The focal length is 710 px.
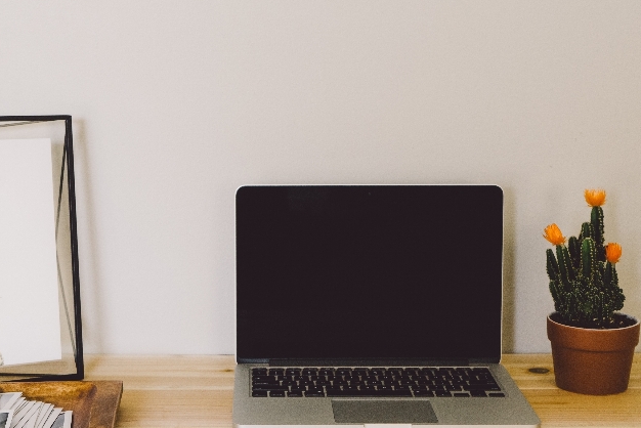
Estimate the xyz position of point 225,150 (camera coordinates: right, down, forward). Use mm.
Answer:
(-157, -106, 1159)

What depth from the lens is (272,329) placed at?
1.13m

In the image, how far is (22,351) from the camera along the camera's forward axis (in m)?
1.10

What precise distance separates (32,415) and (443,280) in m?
0.64

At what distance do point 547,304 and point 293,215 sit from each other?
473 millimetres

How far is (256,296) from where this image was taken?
1123 millimetres

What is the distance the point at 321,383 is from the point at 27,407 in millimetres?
424

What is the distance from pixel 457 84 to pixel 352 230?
298mm

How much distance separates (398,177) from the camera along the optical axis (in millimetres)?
1187

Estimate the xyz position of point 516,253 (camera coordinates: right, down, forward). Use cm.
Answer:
(33, 7, 123)

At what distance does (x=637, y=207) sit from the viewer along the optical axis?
4.04ft

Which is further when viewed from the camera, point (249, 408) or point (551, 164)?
point (551, 164)

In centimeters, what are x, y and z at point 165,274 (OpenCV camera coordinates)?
(-26, 10, 119)

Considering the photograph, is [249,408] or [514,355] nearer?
[249,408]

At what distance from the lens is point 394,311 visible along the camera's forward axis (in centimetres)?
114

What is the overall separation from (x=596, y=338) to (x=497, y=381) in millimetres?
156

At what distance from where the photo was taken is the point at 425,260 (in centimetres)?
114

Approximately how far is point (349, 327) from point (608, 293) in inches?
15.4

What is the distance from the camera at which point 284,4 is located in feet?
3.68

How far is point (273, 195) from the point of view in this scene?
1.11 m
